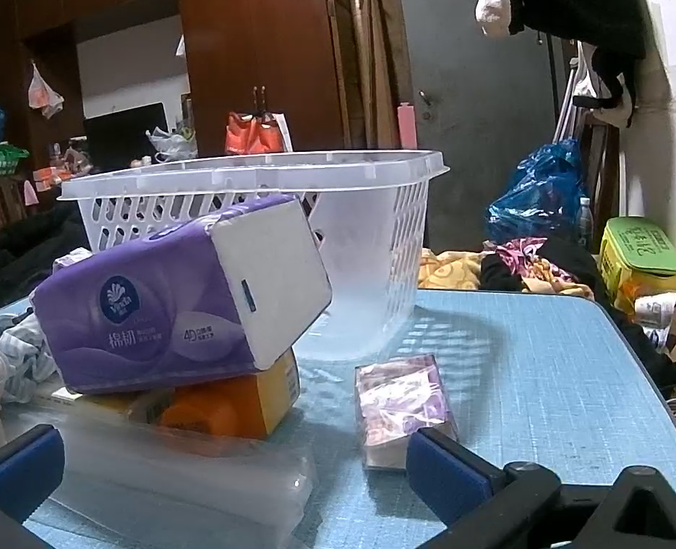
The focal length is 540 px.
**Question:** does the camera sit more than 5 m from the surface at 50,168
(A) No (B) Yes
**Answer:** (A)

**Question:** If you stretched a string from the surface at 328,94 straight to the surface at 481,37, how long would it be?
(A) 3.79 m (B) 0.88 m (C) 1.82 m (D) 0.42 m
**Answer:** (B)

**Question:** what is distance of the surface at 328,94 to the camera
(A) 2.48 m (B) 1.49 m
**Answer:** (A)

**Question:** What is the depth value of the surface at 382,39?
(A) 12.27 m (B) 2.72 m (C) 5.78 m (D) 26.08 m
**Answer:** (B)

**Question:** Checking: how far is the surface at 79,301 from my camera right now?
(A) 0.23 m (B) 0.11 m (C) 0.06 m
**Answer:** (A)

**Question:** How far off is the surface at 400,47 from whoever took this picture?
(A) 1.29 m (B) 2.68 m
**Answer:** (B)

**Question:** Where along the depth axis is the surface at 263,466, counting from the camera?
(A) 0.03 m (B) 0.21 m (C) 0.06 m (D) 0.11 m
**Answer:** (B)

